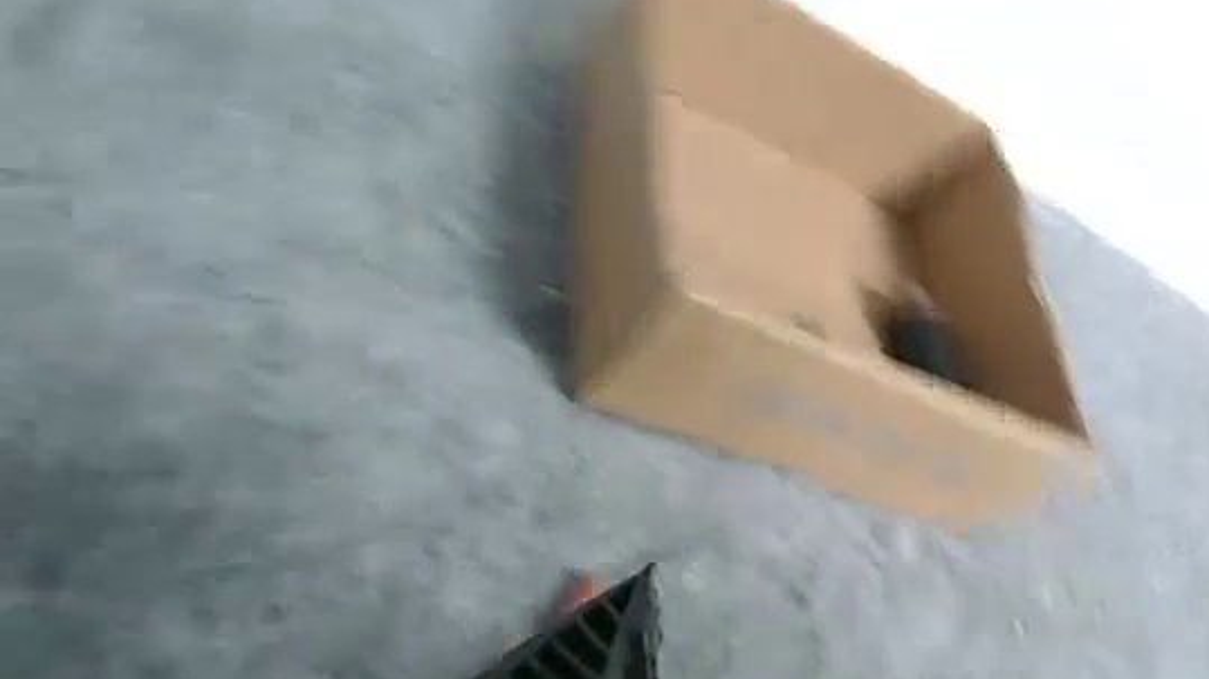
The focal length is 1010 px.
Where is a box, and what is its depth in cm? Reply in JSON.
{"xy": [786, 397], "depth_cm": 26.3}
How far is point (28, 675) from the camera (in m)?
0.17
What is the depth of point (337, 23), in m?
0.29
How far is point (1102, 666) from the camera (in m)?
0.34
